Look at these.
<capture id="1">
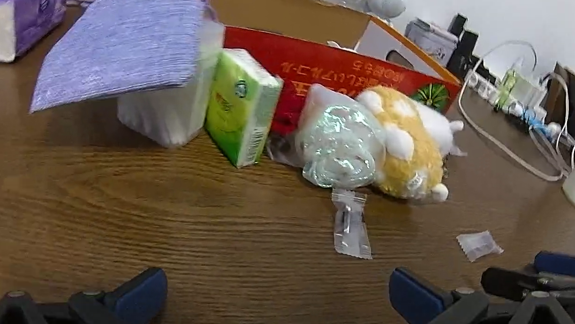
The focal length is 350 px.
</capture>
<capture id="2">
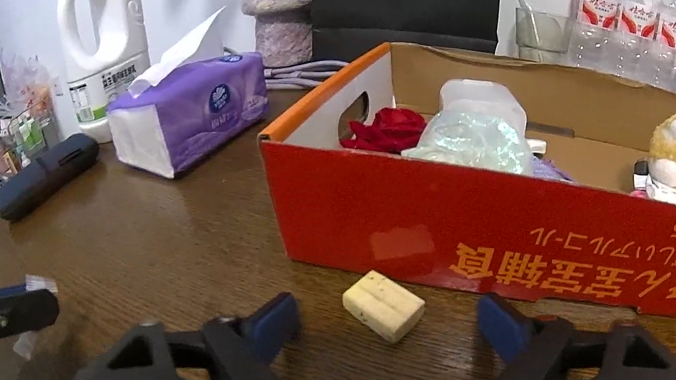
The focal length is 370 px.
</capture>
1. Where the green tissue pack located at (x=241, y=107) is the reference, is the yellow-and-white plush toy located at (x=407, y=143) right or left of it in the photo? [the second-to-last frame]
Right
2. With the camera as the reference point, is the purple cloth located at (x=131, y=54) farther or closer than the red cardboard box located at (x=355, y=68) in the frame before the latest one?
Closer
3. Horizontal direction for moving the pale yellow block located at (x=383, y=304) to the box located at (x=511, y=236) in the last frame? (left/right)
Right
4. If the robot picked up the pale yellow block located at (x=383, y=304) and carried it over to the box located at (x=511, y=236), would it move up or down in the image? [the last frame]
Up
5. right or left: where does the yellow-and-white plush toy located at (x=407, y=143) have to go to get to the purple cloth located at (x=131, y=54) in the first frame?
Left
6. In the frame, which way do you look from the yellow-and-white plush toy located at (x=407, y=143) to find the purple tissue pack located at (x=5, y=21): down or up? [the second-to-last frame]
Up
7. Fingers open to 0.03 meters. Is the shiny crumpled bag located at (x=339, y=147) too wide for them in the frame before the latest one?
Yes
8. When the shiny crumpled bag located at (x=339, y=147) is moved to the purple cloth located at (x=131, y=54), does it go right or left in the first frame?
Left
